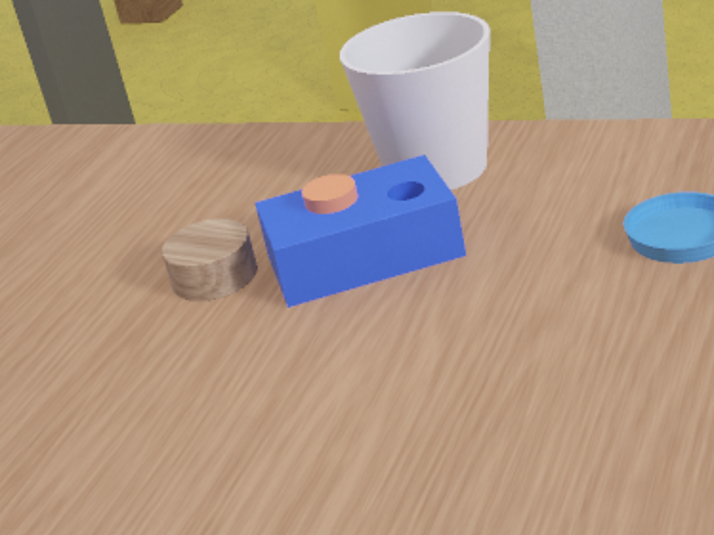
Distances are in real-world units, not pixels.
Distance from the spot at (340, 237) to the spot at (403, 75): 10.1 cm
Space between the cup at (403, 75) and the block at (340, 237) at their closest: 1.3 cm
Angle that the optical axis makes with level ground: 31°
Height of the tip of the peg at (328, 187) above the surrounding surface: 0.8 cm
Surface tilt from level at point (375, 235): 90°
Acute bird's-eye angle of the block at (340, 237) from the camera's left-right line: 14°
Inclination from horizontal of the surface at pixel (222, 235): 0°
